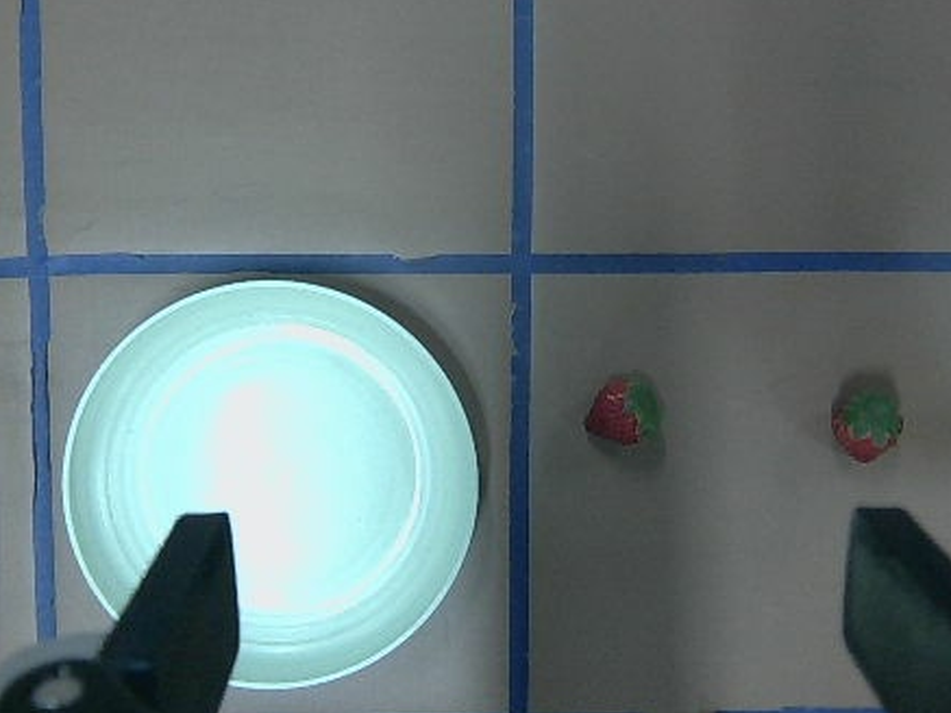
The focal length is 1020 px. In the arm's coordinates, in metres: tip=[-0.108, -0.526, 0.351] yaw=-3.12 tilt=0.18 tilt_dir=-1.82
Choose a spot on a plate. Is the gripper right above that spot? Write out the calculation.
Plate: pixel (281, 407)
Going straight down, the gripper lands at: (473, 347)
Offset right in the picture ≈ -0.095 m
Offset up in the picture ≈ -0.028 m
Picture right, in the arm's axes = (cos(yaw), sin(yaw)) = (cos(-3.12), sin(-3.12)) = (-1.000, -0.022)
Picture up, in the arm's axes = (-sin(yaw), cos(yaw)) = (0.022, -1.000)
Move = offset right × picture right + offset up × picture up = -0.095 × (-1.000, -0.022) + (-0.028) × (0.022, -1.000) = (0.094, 0.030) m
New position = tip + move = (-0.108, -0.526) + (0.094, 0.030) = (-0.014, -0.496) m
Distance to move = √(0.094² + 0.030²) = 0.099 m
Lined up (within 0.02 m)? 0.099 ≥ 0.02, so no
